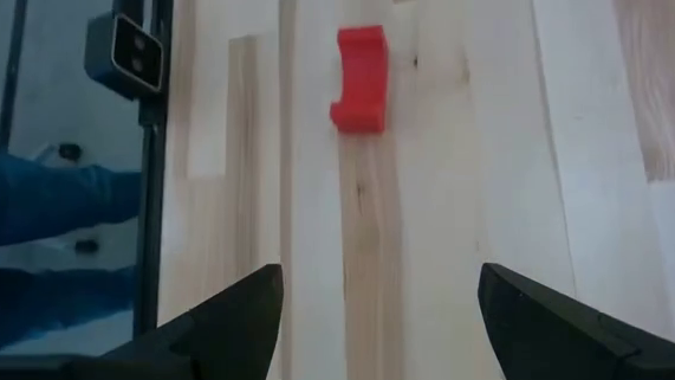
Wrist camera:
Q: Give me the longest visible dimension of the block located at <359, 77>. (in centimeters)
A: about 6.7 centimetres
Q: Width of the block located at <359, 77> please. (in centimeters)
A: about 3.0 centimetres
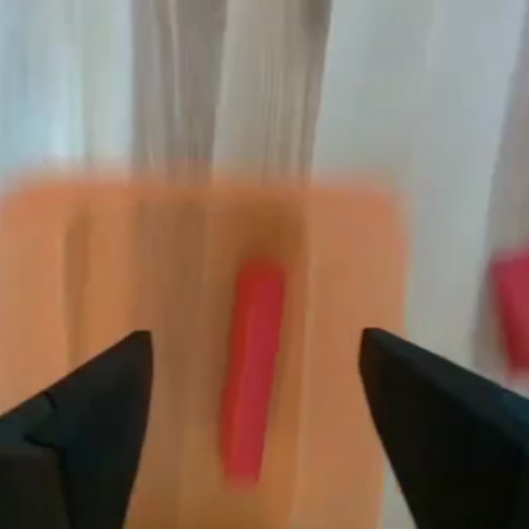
Q: Give me the longest visible dimension of the red bar block located at <250, 366>. (in centimeters)
A: about 10.3 centimetres
Q: Width of the red bar block located at <250, 366> please. (in centimeters)
A: about 2.1 centimetres
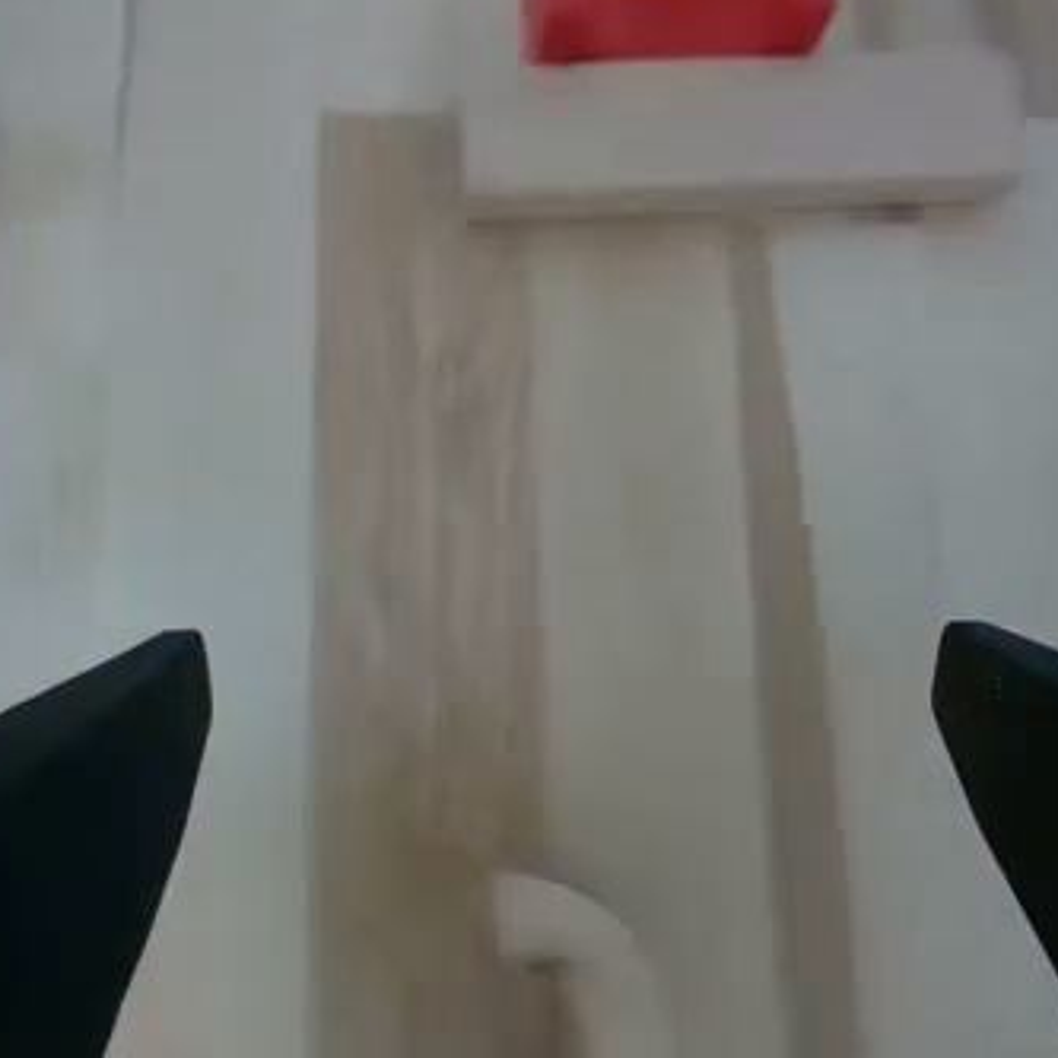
Q: Give me the longest visible dimension of the pale wood bar located at <738, 144>. (in centimeters)
A: about 12.3 centimetres
Q: Width of the pale wood bar located at <738, 144> please. (in centimeters)
A: about 3.1 centimetres
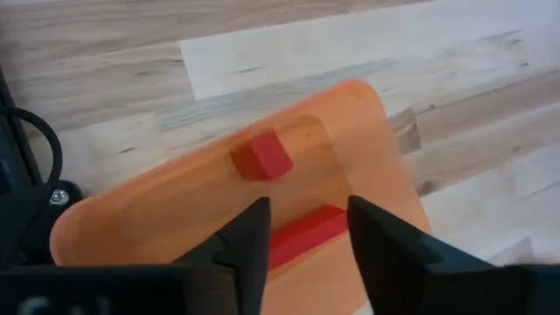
Q: Width of the red cube located at <262, 157> please. (in centimeters)
A: about 3.0 centimetres
